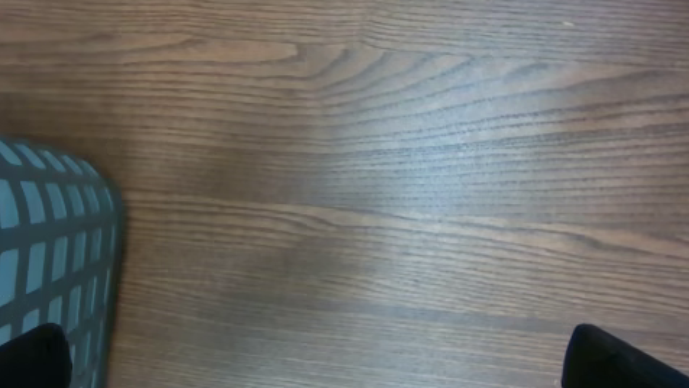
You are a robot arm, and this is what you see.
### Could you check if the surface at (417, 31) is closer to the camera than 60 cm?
Yes.

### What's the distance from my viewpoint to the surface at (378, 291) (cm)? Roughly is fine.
Roughly 36 cm from the viewpoint.

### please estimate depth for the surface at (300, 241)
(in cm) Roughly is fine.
I'd say 36 cm.

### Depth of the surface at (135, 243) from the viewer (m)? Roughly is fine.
0.36 m or so.

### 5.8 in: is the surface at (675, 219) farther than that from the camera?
Yes.

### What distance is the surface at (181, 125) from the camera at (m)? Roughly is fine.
The surface at (181, 125) sits about 0.36 m away.

